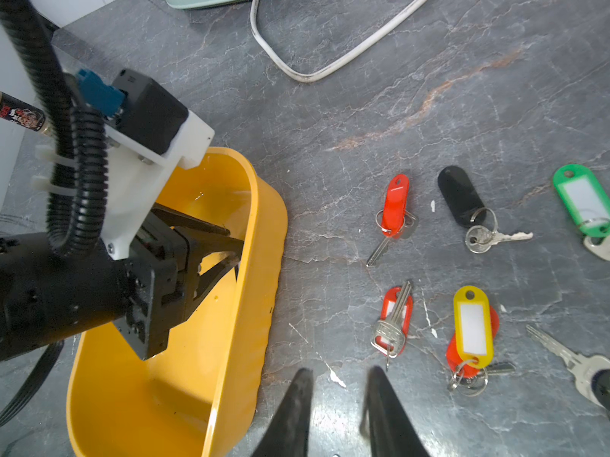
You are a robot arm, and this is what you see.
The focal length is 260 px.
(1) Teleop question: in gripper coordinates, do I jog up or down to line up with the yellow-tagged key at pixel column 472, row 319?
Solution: Down.
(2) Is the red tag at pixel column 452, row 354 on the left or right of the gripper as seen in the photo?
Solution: Right.
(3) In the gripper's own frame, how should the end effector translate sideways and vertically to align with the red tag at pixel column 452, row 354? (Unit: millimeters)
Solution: Right: 77 mm and down: 66 mm.
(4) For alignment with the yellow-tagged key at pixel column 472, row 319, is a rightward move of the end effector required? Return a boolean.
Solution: True
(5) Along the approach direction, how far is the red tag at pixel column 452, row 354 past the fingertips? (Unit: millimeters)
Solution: Roughly 60 mm.
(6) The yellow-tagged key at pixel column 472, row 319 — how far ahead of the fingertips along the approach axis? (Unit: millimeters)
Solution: Roughly 67 mm.
